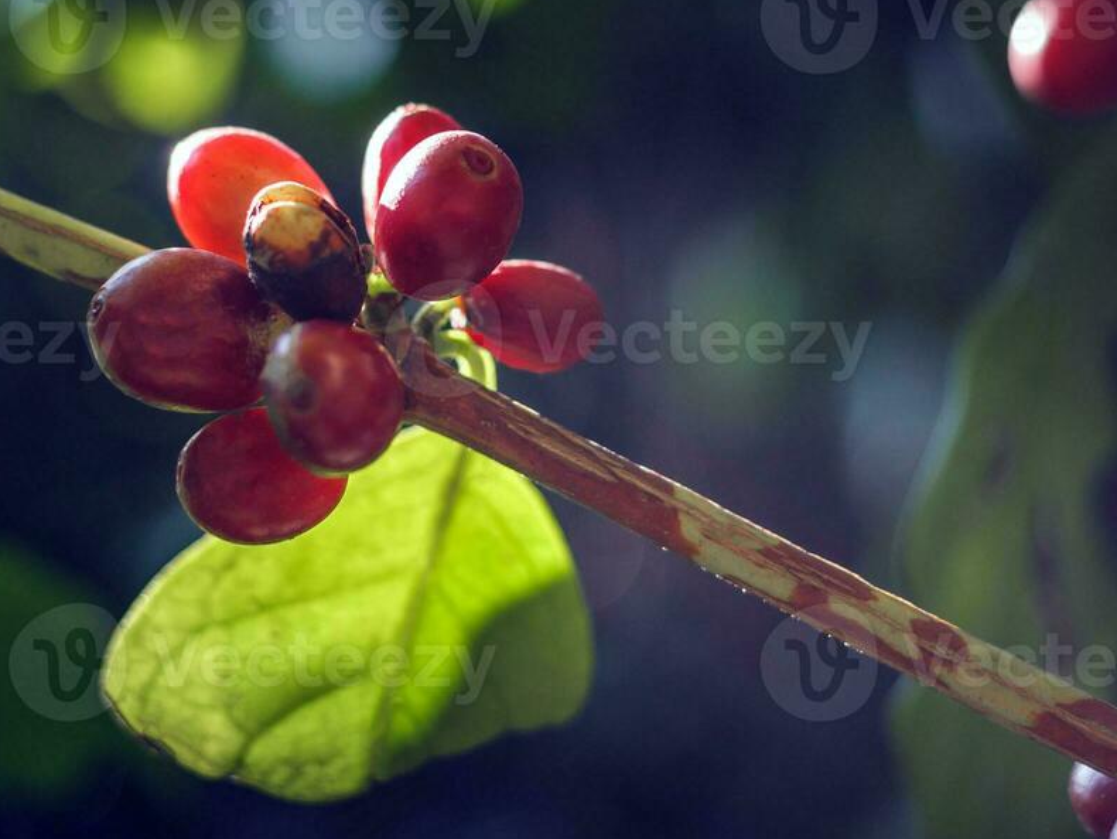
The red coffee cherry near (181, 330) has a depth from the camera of 0.156 m.
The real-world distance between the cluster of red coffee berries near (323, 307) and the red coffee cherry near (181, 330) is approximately 0.010 m.
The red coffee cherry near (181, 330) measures 0.013 m across.
